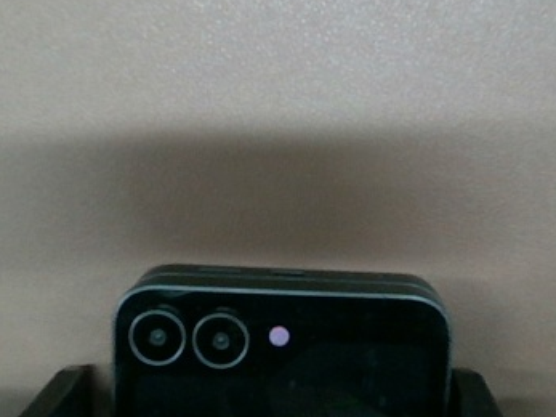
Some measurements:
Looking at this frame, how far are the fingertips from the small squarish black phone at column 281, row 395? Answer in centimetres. It measures 3.9cm.
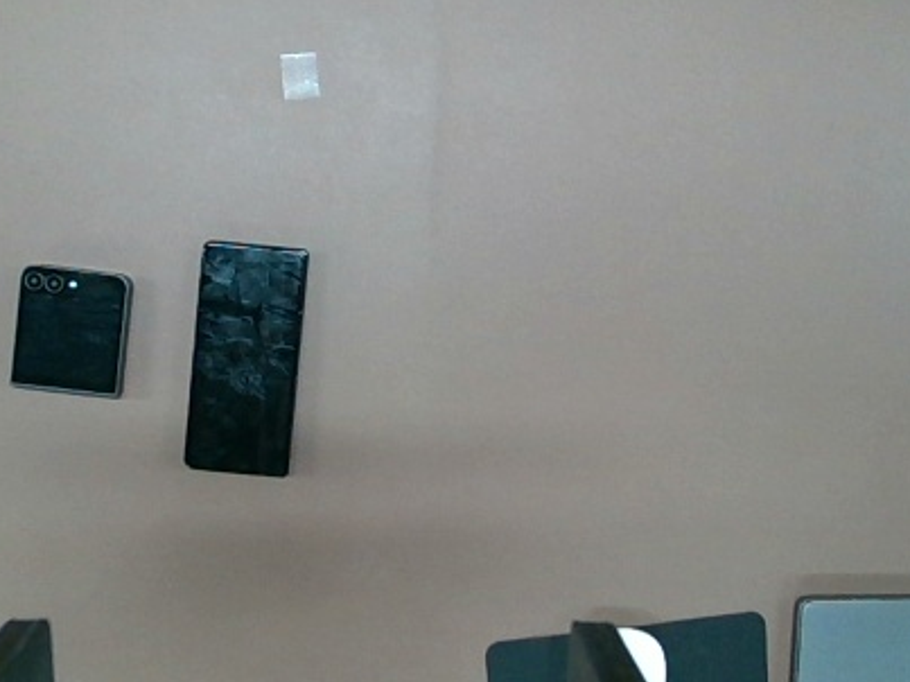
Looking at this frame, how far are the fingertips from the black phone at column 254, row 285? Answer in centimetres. It measures 44.0cm.
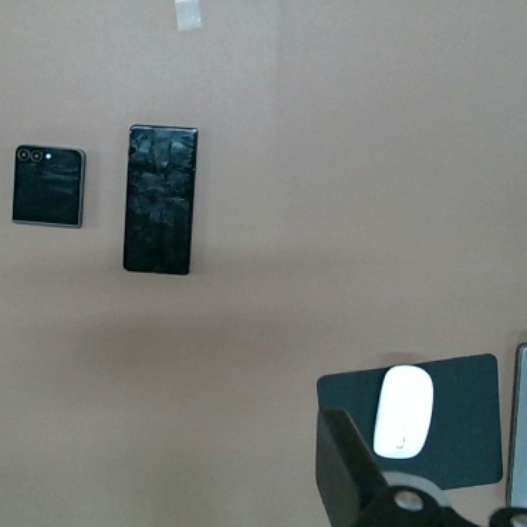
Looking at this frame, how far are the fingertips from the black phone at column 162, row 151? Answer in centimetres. It measures 43.0cm.
